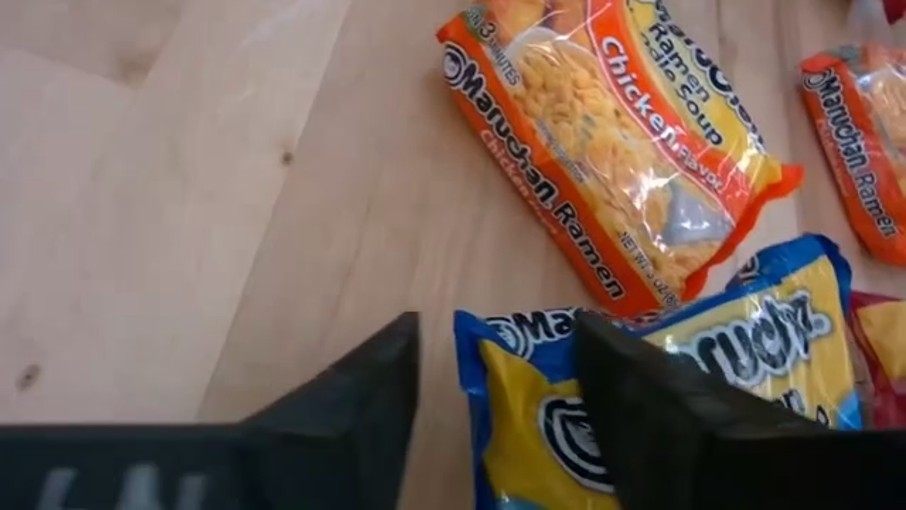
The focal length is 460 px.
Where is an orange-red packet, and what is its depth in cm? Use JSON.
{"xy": [854, 77], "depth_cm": 24.3}
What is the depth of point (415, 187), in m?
0.15
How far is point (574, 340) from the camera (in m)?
0.10
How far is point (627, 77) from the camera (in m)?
0.16
